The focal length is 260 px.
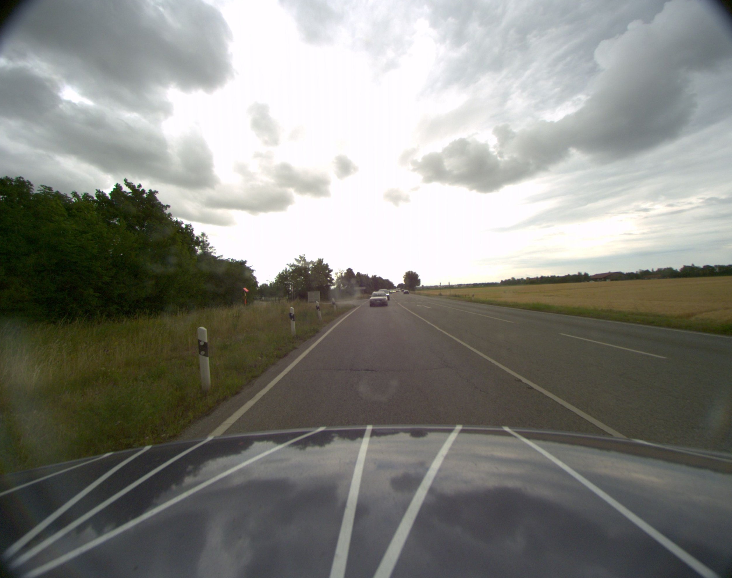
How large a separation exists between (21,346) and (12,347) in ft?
0.52

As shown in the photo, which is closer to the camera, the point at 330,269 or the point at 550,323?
the point at 550,323

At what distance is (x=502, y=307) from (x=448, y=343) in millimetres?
14856

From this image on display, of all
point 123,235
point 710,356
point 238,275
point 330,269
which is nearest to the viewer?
point 710,356

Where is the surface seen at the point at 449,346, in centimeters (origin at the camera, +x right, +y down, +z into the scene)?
(241, 164, 750)

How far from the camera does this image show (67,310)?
11.6 m

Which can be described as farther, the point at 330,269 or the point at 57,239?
the point at 330,269

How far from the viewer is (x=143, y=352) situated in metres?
7.71

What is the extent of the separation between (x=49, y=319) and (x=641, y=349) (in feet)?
67.8

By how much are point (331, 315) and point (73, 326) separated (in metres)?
12.0

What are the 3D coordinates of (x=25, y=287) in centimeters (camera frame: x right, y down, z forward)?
(-1305, -3, 1039)

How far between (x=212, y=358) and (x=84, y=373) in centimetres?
242

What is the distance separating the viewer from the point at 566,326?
1065 centimetres

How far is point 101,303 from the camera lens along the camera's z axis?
1322 cm

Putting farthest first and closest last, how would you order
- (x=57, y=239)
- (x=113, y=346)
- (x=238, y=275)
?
(x=238, y=275), (x=57, y=239), (x=113, y=346)

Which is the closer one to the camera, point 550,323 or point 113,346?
point 113,346

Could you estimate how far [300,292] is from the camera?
5678 centimetres

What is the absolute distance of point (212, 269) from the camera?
23164 millimetres

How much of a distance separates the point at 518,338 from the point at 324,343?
6.16 meters

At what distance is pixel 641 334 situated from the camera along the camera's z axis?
336 inches

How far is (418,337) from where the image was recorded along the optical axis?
889 centimetres

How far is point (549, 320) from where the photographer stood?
12.5 m

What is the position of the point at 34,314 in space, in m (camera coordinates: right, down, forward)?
(-12.75, 0.99, 10.42)
